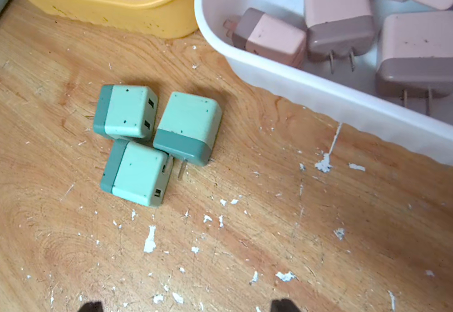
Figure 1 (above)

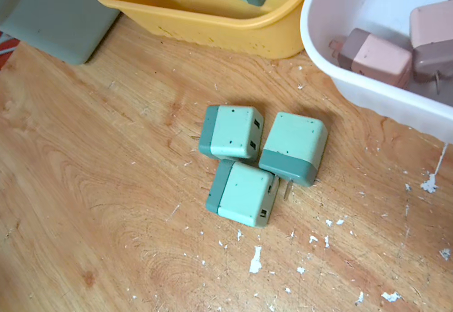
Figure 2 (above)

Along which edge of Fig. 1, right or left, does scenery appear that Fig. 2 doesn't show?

right

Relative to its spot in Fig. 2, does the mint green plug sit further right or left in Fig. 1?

left

